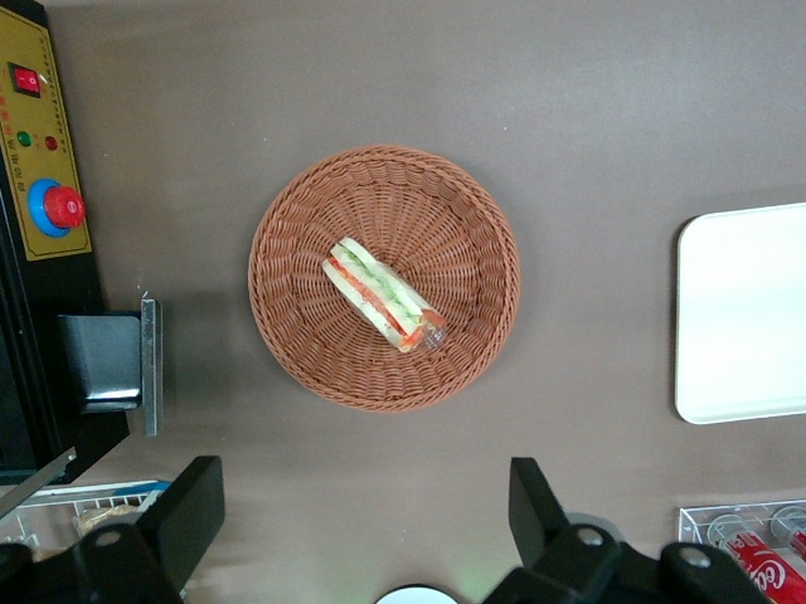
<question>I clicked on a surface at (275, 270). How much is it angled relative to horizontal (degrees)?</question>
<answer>About 59 degrees</answer>
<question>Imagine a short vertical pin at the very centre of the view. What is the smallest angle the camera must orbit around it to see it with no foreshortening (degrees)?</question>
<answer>About 76 degrees</answer>
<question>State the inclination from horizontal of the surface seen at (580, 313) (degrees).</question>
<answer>About 0 degrees</answer>
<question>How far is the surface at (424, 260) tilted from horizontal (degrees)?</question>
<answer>About 2 degrees</answer>
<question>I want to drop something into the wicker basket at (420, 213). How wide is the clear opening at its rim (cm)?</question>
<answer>About 27.5 centimeters</answer>
